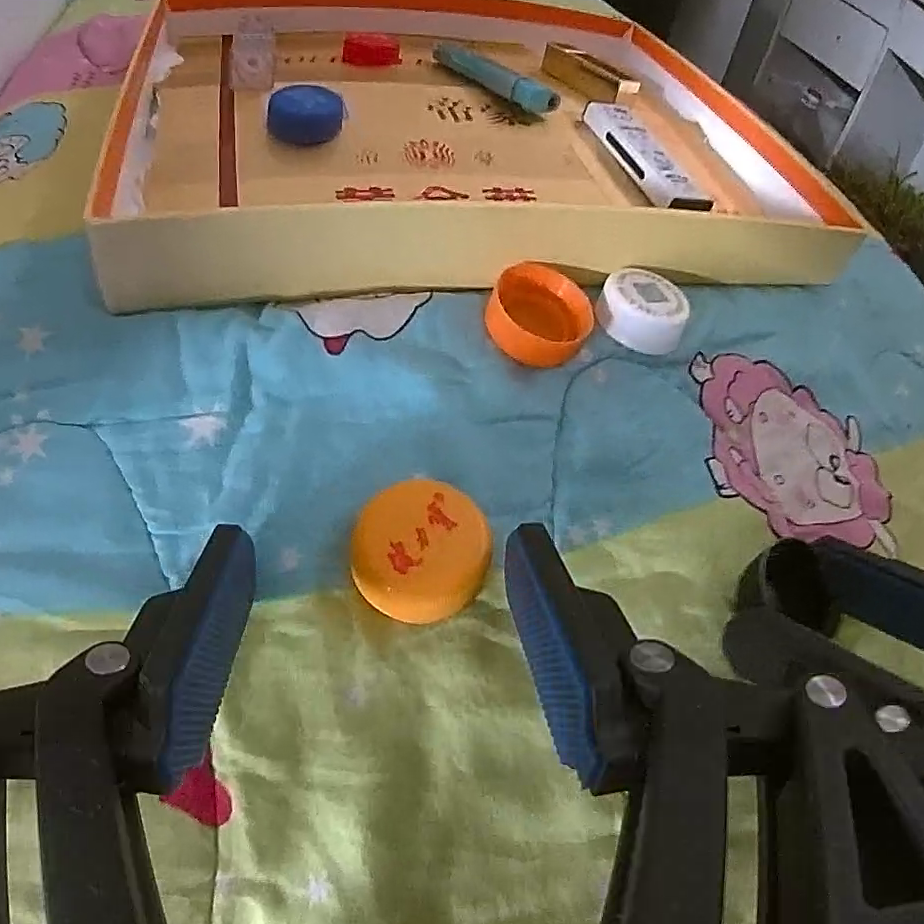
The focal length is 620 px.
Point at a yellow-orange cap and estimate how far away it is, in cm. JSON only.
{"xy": [422, 549], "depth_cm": 12.2}
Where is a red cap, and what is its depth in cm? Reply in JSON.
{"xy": [372, 49], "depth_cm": 28.4}
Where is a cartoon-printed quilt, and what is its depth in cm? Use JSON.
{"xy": [232, 402], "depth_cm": 15.0}
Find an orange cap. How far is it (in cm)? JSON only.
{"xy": [539, 314], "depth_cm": 18.1}
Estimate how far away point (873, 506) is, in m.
0.152
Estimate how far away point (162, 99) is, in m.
0.235
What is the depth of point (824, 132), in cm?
117.2
